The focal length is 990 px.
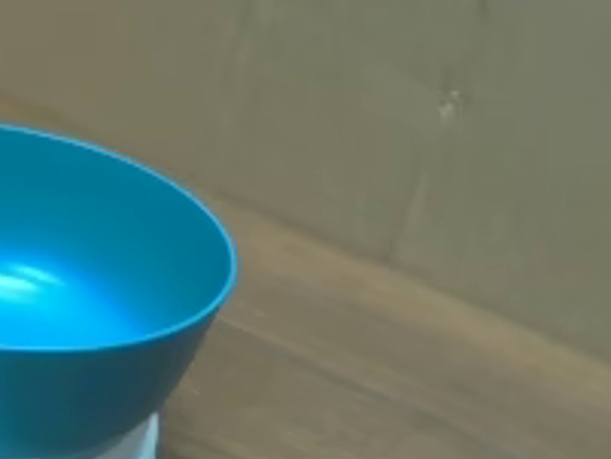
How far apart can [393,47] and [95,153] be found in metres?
0.27

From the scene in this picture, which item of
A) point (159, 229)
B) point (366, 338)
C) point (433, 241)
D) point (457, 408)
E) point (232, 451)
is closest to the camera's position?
point (159, 229)

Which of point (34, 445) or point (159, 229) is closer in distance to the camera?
point (34, 445)

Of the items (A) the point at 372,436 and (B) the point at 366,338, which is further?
(B) the point at 366,338

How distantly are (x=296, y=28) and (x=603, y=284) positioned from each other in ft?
0.83

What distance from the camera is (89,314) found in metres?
0.41

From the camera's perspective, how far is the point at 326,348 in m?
0.53

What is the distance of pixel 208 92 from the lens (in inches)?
26.75

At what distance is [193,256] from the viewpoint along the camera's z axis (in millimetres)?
385

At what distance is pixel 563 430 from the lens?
20.73 inches

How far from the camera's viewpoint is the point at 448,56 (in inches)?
24.08

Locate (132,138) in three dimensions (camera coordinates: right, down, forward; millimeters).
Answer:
(-125, -65, 710)

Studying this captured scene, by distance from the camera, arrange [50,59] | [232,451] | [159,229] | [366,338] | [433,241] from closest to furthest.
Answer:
1. [159,229]
2. [232,451]
3. [366,338]
4. [433,241]
5. [50,59]

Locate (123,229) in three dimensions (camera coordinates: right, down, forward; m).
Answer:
(-0.076, 0.000, 0.410)

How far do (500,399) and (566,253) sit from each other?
121mm

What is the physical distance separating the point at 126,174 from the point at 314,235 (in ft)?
0.90

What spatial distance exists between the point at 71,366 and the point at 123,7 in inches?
17.83

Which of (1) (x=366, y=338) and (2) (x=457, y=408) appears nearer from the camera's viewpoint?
(2) (x=457, y=408)

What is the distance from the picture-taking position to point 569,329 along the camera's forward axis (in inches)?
24.58

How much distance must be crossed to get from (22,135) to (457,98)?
0.30 meters

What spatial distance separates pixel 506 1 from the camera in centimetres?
59.1

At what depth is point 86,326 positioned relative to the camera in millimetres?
404

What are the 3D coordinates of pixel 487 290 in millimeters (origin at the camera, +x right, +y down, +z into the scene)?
(117, 39, 638)
